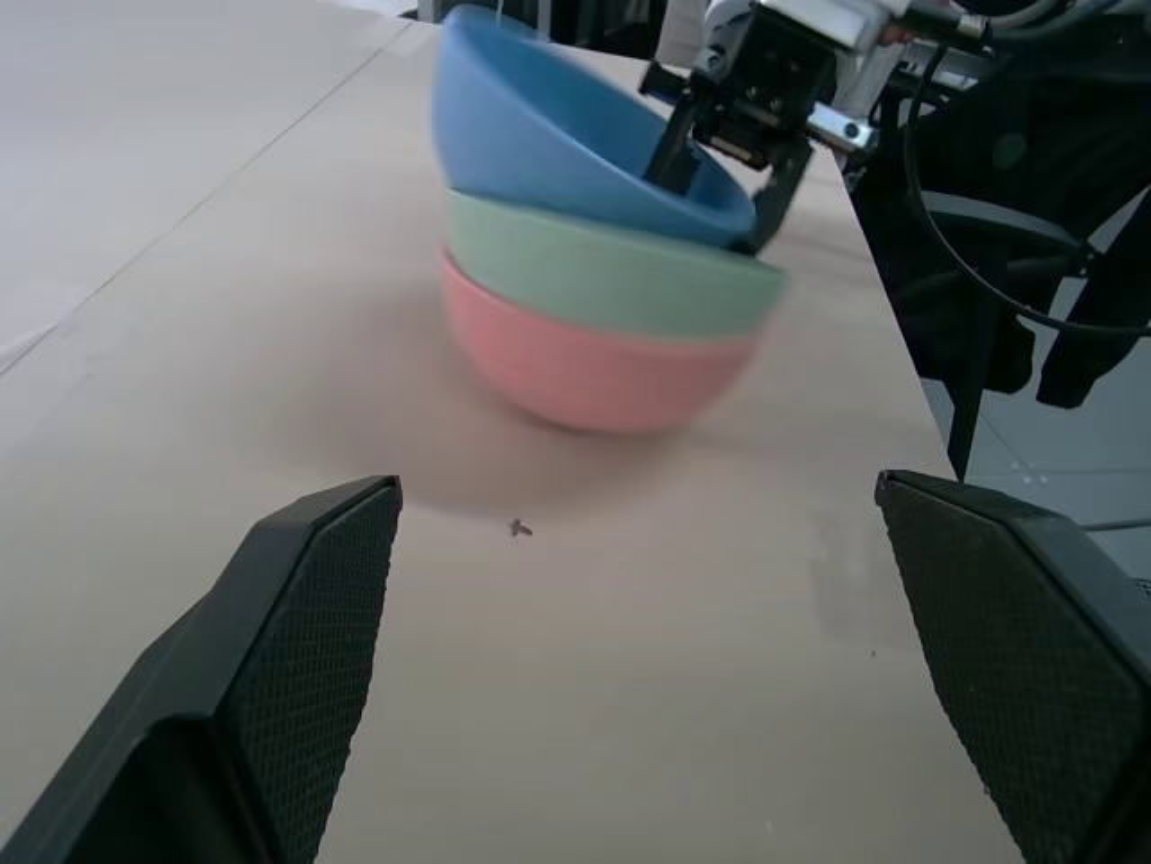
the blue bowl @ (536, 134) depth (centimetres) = 21.4
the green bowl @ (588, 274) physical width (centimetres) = 3.3
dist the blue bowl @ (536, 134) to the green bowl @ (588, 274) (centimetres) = 4.5
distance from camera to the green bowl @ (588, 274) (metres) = 0.226
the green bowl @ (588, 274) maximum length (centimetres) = 11.6
